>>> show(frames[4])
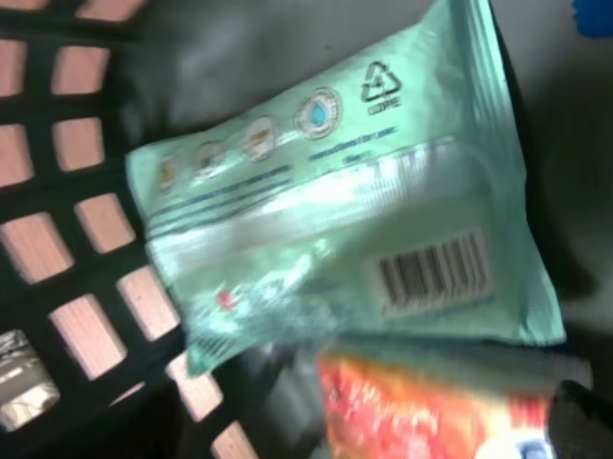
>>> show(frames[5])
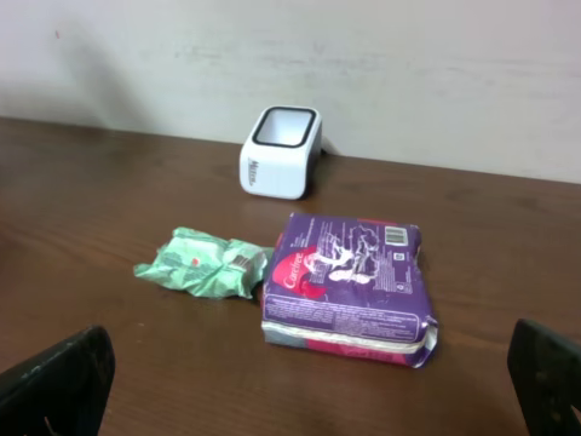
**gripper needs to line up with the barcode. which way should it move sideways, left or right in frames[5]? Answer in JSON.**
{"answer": "right"}

